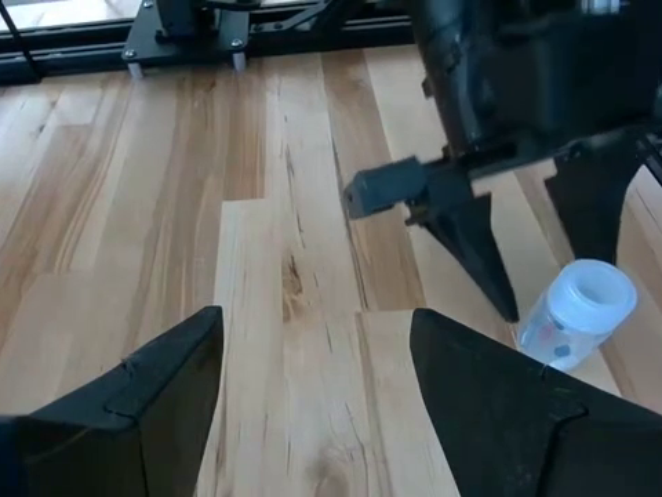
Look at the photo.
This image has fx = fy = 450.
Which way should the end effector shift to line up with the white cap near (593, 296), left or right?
right

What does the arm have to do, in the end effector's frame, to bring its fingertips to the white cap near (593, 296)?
0.135 meters right; 0.035 meters down; 0.093 meters forward.

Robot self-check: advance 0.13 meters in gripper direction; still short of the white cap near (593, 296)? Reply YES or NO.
NO.

